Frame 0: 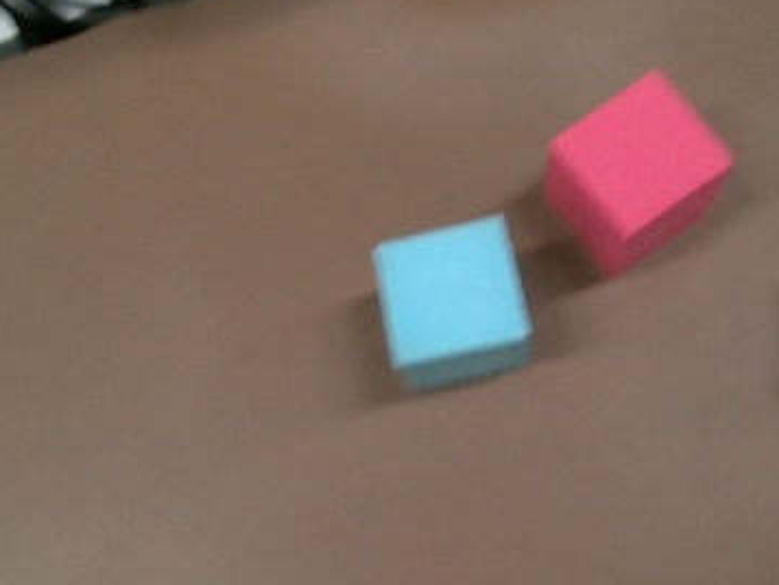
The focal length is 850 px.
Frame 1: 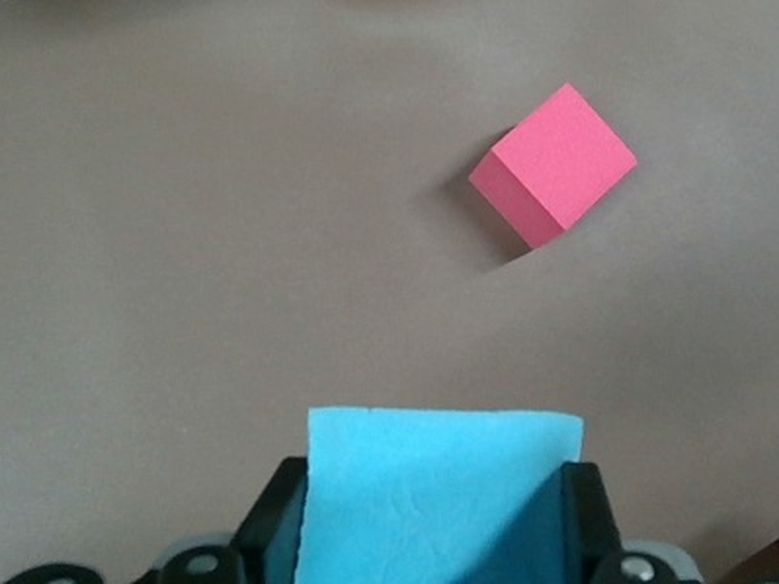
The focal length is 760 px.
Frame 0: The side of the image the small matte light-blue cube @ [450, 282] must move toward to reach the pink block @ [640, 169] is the right.
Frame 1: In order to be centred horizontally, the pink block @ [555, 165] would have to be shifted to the left.
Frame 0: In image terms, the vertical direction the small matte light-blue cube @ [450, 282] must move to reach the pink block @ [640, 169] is up.
